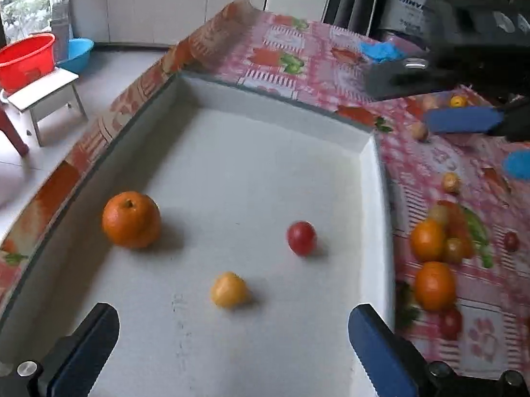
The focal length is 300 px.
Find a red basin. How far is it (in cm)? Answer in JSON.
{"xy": [23, 59], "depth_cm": 90.3}
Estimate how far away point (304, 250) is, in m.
0.204
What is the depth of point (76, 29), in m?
1.370
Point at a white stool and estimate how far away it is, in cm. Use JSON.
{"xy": [51, 95], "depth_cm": 96.8}
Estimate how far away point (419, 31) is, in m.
1.003
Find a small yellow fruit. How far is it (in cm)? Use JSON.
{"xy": [229, 290], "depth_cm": 17.0}
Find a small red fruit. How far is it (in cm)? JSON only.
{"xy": [301, 236], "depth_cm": 19.9}
